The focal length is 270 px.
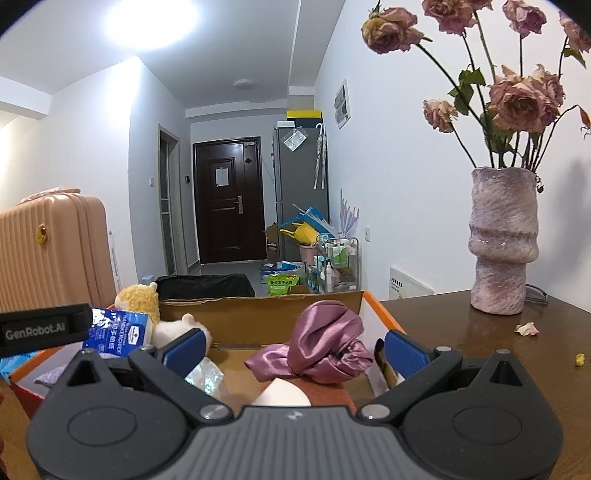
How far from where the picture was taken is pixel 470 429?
43 mm

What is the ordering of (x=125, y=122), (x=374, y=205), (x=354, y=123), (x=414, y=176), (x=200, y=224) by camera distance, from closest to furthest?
1. (x=414, y=176)
2. (x=374, y=205)
3. (x=354, y=123)
4. (x=125, y=122)
5. (x=200, y=224)

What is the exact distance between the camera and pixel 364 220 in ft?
5.765

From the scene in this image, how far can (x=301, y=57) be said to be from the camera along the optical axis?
2.290 meters

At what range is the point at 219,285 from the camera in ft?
3.660

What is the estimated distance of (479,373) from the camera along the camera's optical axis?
0.063 metres

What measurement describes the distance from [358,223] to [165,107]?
3026 mm

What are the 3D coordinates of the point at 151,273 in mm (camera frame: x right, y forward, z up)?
(-1580, 2721, -74)

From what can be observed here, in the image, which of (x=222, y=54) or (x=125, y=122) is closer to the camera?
(x=125, y=122)

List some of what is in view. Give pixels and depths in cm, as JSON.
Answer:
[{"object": "orange-rimmed cardboard box", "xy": [259, 318], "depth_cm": 32.7}, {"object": "vase", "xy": [502, 244], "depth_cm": 33.1}]

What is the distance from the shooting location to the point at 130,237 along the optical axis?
225.9 centimetres

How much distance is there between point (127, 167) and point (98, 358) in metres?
2.736

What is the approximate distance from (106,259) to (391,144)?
4.201ft

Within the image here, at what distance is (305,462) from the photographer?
41mm

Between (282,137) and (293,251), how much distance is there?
3.998ft

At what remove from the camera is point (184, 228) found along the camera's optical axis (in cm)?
376.6

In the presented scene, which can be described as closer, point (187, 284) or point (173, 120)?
point (187, 284)

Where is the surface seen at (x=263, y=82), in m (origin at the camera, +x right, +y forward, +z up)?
(-0.445, 3.136, 2.521)
